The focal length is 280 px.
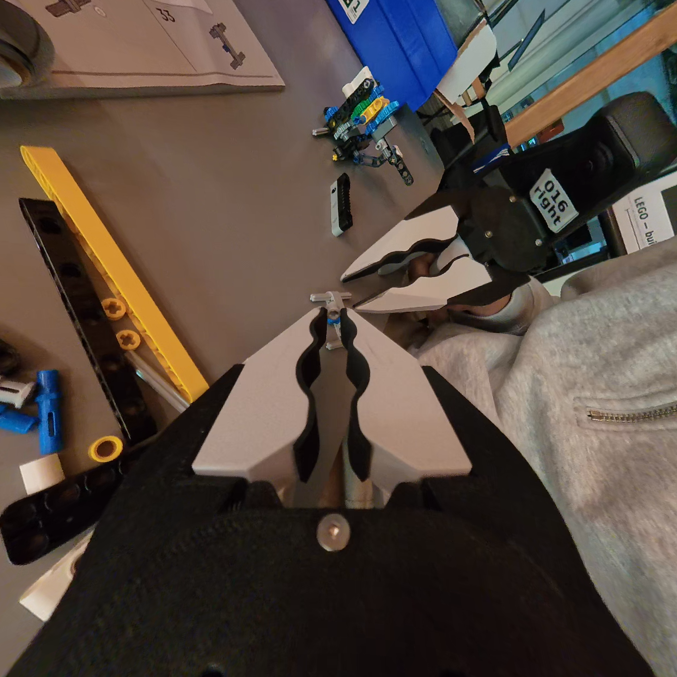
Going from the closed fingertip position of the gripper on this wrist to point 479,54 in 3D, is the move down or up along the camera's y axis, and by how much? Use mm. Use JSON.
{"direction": "up", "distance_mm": 380}

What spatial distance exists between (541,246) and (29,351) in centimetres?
29.0

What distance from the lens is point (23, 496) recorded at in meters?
0.077

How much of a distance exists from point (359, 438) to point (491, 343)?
20.6 centimetres

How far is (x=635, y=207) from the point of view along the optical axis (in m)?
0.564

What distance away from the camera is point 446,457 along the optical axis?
67mm

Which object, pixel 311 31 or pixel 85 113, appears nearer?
pixel 85 113

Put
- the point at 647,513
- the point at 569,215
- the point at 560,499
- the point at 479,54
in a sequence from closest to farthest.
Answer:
the point at 647,513 < the point at 560,499 < the point at 569,215 < the point at 479,54

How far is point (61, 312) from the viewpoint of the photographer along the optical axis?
9.4 centimetres

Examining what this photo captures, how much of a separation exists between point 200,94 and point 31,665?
231 millimetres

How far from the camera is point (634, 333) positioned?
0.656 ft

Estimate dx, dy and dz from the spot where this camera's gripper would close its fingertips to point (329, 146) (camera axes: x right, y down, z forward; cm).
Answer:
(-0.8, -16.1, 10.8)

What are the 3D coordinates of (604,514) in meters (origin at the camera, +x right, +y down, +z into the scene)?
(0.140, 0.093, 0.150)

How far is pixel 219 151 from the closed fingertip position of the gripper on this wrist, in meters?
0.117

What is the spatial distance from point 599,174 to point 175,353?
0.239 metres

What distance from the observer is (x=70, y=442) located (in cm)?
8.6

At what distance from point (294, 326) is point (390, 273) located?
0.561 ft

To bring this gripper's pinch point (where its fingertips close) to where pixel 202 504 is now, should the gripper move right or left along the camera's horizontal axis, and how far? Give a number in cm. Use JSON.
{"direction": "left", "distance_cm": 2.8}

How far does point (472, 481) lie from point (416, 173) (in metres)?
0.474

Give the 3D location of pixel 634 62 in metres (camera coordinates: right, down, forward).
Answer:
(1.859, -1.731, 1.782)

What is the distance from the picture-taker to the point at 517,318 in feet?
0.911

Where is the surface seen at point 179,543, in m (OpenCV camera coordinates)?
(-0.027, 0.035, 0.049)

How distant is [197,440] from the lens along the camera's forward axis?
0.231ft

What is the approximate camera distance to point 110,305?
0.340 feet

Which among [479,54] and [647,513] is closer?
[647,513]

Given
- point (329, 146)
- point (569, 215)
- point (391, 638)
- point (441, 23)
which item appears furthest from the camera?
point (441, 23)

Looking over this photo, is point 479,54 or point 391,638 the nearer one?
point 391,638
